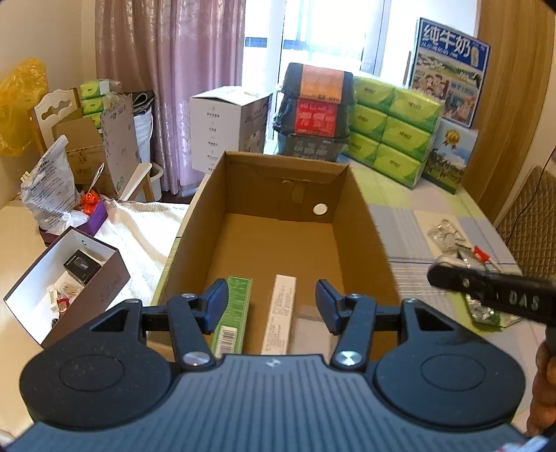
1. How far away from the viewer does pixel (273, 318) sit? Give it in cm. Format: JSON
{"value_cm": 28.6}
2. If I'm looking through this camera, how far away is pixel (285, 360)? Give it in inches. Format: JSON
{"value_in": 2.4}
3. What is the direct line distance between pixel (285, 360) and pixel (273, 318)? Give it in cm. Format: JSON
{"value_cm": 23.8}
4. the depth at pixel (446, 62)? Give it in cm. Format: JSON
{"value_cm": 49.4}
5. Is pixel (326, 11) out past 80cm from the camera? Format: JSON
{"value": true}
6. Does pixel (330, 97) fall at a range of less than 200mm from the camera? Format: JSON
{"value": false}
